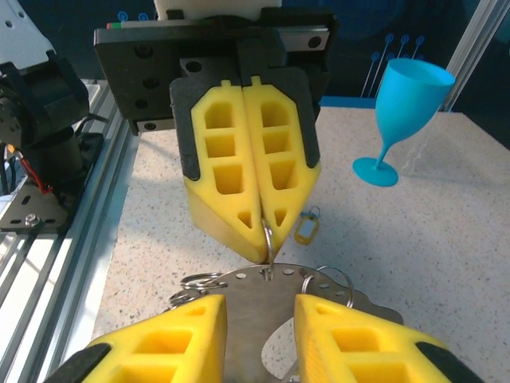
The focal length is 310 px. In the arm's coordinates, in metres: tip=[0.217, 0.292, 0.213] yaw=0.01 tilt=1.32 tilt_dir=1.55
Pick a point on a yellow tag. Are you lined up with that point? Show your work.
Yellow tag: pixel (307, 227)
Spot straight below the gripper: below the image
Error right in the image: about 0.087 m
Error up in the image: about 0.227 m
Image right, in the arm's axes = (cos(yaw), sin(yaw)) = (cos(0.01), sin(0.01)) = (1.000, 0.010)
Image up, in the arm's axes = (-sin(yaw), cos(yaw)) = (-0.010, 1.000)
Move = error right * image right + error up * image up = 0.087 * (1.000, 0.010) + 0.227 * (-0.010, 1.000) = (0.085, 0.228) m
New position = tip + move = (0.217, 0.292) + (0.085, 0.228) = (0.302, 0.520) m
Distance to move = sqrt(0.085^2 + 0.228^2) = 0.243 m
Lined up (within 0.02 m)? 0.243 >= 0.02, so no
